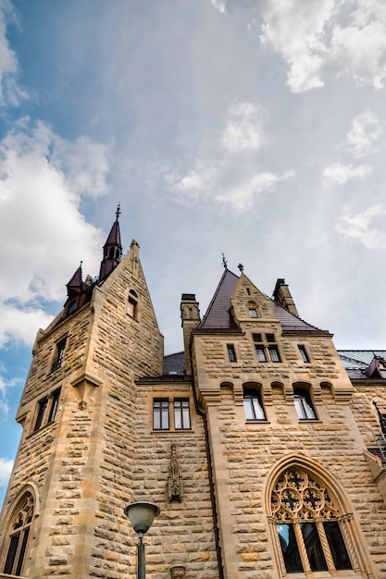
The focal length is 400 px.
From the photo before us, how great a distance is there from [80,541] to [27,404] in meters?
6.66

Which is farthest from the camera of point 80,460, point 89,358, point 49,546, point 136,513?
point 89,358

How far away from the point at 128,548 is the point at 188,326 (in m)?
9.66

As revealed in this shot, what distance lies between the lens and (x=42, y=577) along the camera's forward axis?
9.73m

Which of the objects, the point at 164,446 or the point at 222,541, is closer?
the point at 222,541

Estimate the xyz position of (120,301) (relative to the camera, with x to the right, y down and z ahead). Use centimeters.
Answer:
(-329, 53, 1836)

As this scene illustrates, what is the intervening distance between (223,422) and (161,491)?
2952mm

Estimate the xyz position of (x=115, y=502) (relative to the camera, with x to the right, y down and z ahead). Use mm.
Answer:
(-2319, 6363, 12016)

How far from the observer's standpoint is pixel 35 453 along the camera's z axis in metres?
13.1

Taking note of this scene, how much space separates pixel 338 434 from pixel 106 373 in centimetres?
848

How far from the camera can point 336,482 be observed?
12.7 metres

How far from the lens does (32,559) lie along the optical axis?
33.4 ft

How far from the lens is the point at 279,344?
16.3 metres

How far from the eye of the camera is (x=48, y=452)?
1255 cm

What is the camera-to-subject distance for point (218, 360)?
15.5 m

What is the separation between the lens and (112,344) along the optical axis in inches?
633

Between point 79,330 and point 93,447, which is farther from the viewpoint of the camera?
point 79,330

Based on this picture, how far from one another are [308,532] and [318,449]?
2.47 m

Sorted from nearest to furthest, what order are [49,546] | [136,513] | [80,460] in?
[136,513] < [49,546] < [80,460]

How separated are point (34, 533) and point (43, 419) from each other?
4352 mm

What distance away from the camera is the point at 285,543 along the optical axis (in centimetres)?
1167

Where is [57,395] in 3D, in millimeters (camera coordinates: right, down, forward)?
(-4911, 3851, 14641)
